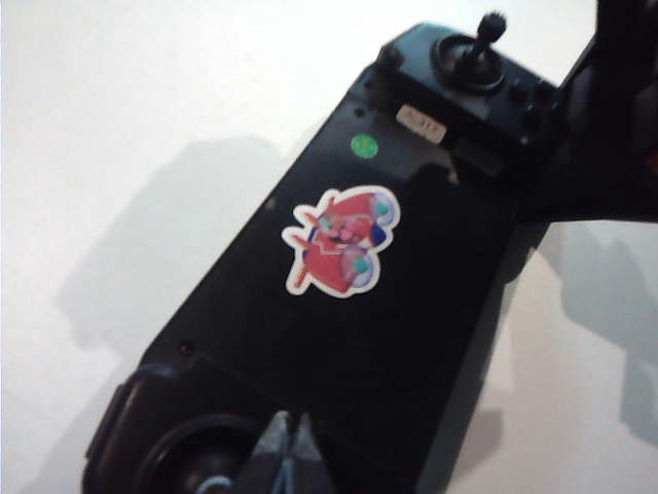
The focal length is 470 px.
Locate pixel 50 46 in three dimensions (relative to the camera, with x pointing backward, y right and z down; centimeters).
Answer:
(-18.3, -11.2, -7.9)

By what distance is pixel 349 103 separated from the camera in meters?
0.18

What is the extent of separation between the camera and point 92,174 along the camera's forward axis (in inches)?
6.54

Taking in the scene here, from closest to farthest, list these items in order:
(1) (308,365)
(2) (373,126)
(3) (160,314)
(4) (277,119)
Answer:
1. (1) (308,365)
2. (3) (160,314)
3. (2) (373,126)
4. (4) (277,119)

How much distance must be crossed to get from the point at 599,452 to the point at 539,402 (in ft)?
0.10

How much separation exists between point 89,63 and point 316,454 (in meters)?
0.18

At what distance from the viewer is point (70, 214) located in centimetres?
15.8

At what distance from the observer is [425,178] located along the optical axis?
17.0 centimetres

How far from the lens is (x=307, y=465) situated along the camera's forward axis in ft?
0.27

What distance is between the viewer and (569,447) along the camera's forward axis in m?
0.17

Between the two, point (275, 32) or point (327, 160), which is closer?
point (327, 160)

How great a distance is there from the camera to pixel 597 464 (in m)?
0.17

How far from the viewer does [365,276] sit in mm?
147

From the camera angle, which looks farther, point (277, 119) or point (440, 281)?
point (277, 119)

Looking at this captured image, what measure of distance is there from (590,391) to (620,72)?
4.71 inches

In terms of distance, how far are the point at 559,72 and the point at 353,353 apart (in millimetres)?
219

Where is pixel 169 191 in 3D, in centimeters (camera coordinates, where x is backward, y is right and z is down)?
(-17.1, -6.2, -2.1)
